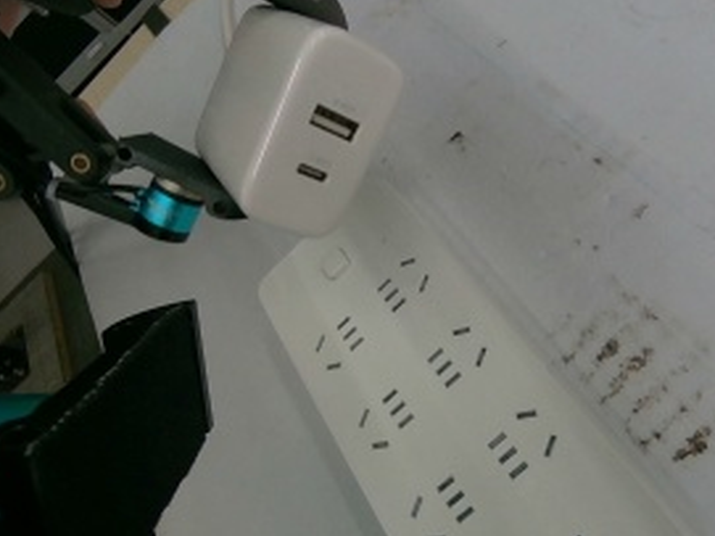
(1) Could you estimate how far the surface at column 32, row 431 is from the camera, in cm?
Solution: The depth is 6 centimetres.
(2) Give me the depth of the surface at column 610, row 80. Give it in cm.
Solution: Estimated at 26 centimetres.
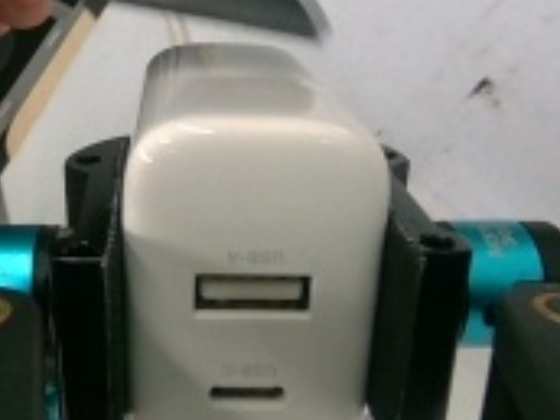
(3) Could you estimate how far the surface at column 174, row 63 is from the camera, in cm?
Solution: The depth is 12 centimetres.
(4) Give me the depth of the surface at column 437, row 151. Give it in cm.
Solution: Estimated at 27 centimetres.
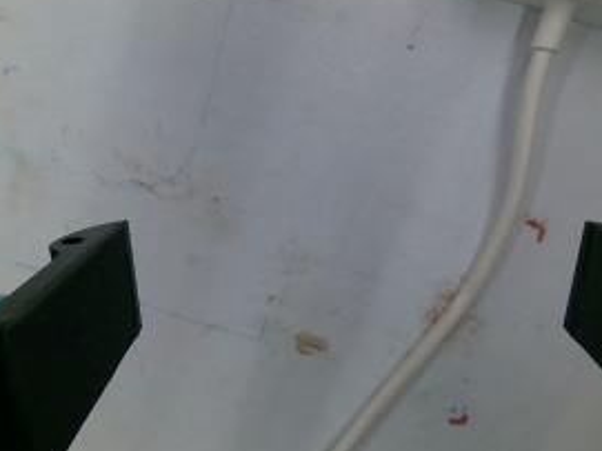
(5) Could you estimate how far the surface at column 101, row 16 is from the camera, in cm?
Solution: The depth is 21 centimetres.
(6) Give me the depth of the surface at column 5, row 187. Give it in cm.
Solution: Estimated at 23 centimetres.
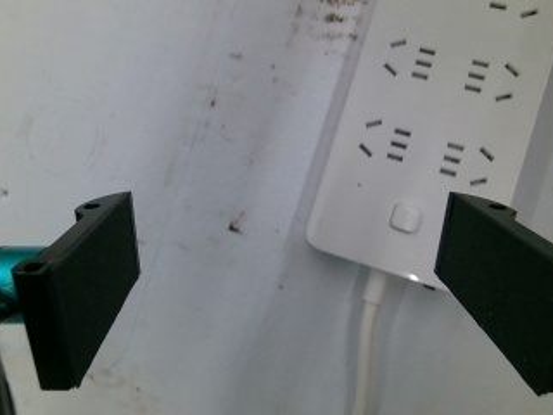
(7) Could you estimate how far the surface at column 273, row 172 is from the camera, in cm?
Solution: The depth is 22 centimetres.
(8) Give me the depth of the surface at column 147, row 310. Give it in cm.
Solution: Estimated at 22 centimetres.
